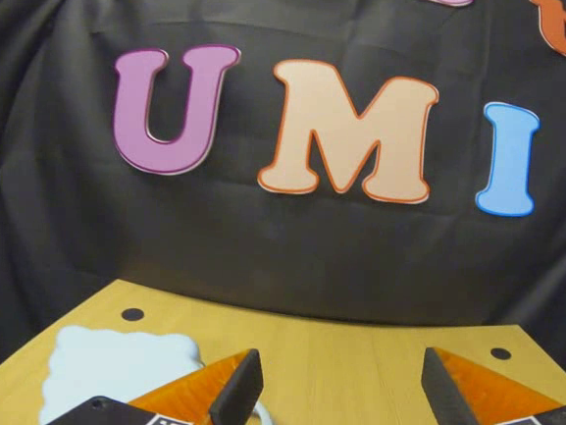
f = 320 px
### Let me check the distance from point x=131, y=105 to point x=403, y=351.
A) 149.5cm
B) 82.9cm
B)

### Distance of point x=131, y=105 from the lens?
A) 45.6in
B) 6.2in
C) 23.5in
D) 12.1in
C)

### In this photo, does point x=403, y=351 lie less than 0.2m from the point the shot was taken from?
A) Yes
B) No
B)

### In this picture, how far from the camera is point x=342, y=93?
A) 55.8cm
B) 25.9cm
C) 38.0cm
A)

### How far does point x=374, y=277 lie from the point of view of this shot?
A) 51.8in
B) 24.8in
B)

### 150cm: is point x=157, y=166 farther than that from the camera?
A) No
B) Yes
A)

